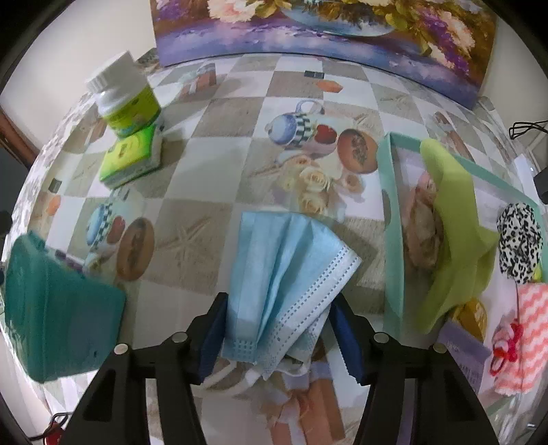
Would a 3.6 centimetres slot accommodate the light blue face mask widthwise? No.
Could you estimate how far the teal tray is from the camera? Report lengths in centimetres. Roughly 10.5 centimetres.
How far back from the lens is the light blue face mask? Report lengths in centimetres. That's 10.8 centimetres.
